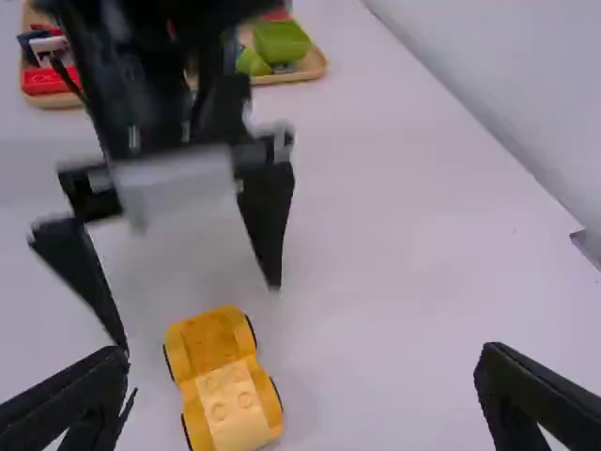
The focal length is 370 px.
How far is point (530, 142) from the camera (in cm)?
46.6
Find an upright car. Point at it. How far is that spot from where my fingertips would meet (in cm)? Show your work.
Where the fingertips would meet: pixel (304, 365), depth ≈ 9.5 cm
Upright car: pixel (211, 339), depth ≈ 24.9 cm
Forward = object depth - fingertip depth = 24.9 - 9.5 = 15.4 cm
Right of the fingertips ≈ -6.1 cm
Down from the fingertips ≈ 3.9 cm
Distance = √(forward² + right² + down²) = √(15.4² + (-6.1)² + 3.9²) = 17.0 cm
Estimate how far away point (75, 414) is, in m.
0.074
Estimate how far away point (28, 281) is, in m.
0.285
